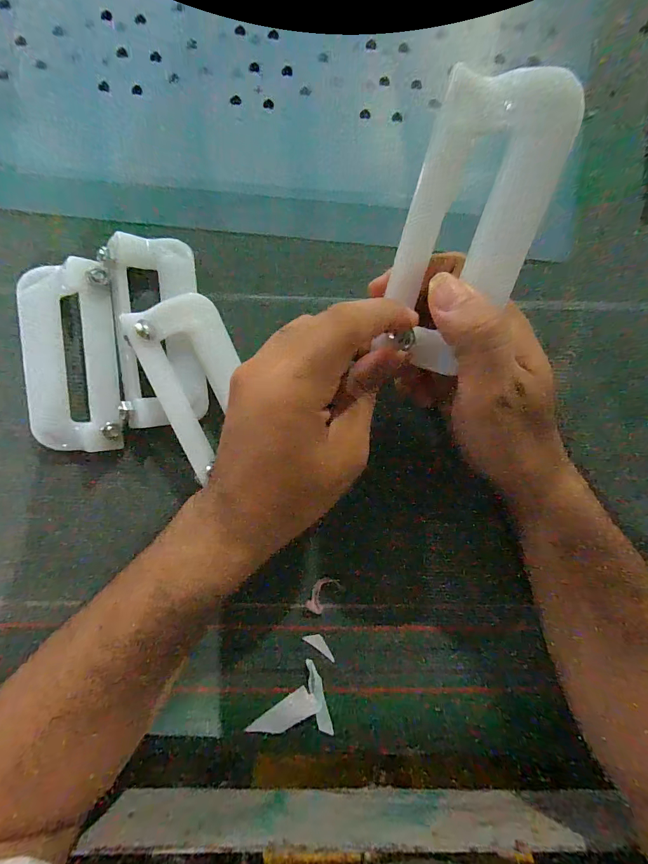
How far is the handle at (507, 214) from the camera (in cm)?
16.8
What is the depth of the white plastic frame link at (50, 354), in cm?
23.8
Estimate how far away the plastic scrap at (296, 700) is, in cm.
26.4
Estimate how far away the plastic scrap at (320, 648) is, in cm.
26.1
